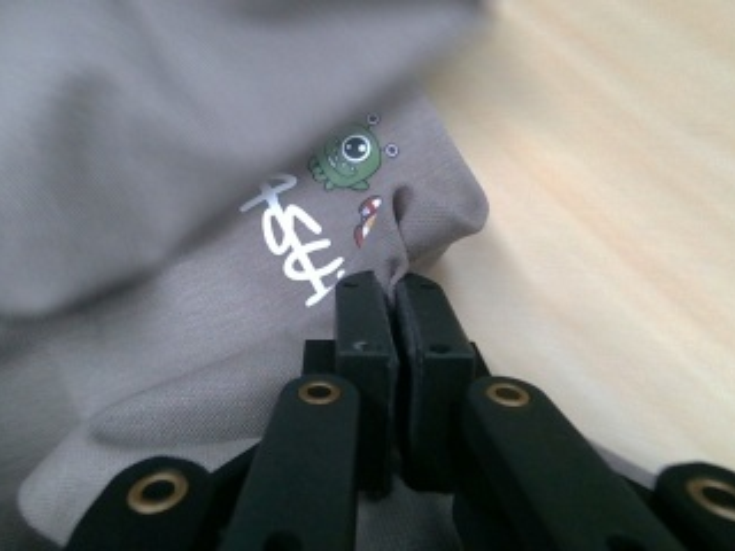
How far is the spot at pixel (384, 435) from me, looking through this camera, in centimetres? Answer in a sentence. The spot at pixel (384, 435) appears at a camera distance of 7.7 centimeters.
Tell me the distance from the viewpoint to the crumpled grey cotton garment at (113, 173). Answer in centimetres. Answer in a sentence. From the lens, the crumpled grey cotton garment at (113, 173) is about 9.9 centimeters away.
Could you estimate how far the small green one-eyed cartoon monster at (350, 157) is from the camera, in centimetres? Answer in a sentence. The distance between the camera and the small green one-eyed cartoon monster at (350, 157) comes out to 11.3 centimeters.
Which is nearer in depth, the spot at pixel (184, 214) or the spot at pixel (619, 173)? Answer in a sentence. Of the spot at pixel (184, 214) and the spot at pixel (619, 173), the camera is closer to the spot at pixel (184, 214).
